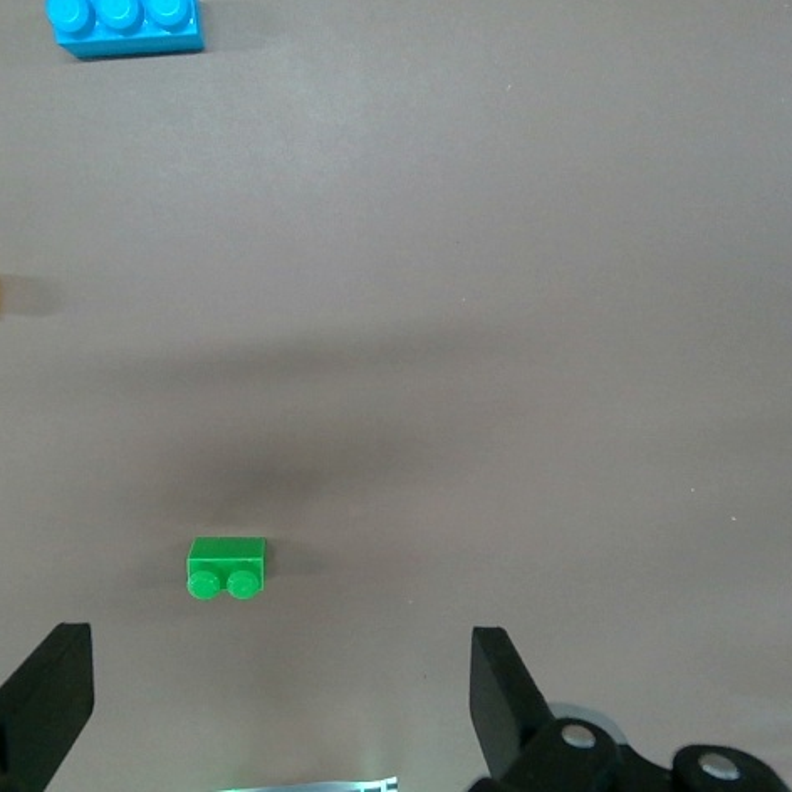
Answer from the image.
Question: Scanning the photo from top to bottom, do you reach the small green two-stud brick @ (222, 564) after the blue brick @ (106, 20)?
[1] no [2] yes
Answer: [2]

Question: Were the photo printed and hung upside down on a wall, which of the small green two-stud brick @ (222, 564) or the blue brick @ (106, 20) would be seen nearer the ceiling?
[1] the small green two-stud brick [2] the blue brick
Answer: [1]

